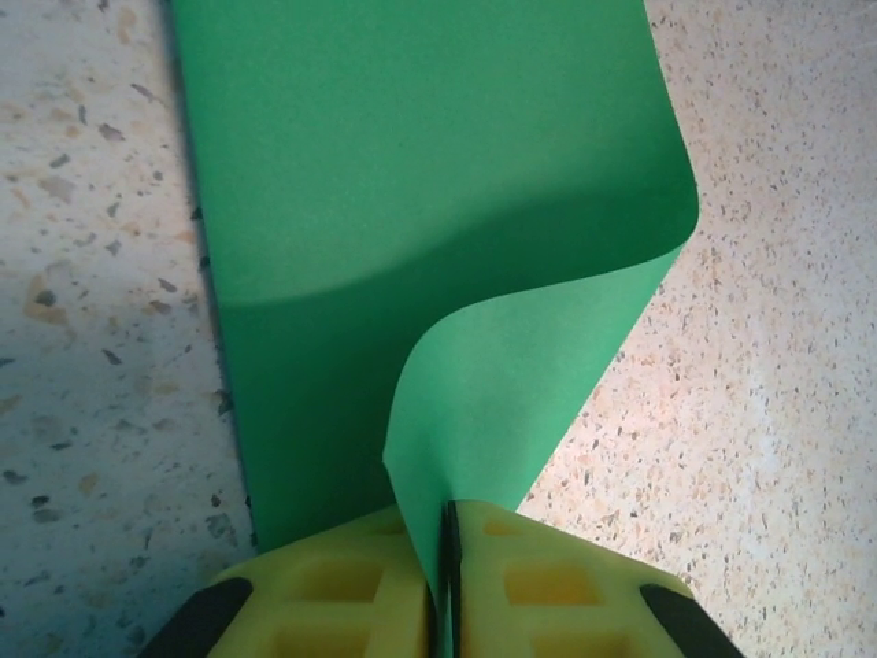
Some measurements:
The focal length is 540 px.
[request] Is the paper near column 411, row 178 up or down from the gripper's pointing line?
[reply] up
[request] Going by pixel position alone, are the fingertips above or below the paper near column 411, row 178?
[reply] below
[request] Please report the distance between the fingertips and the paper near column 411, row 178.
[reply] 61 millimeters
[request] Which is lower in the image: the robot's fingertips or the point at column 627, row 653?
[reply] the point at column 627, row 653
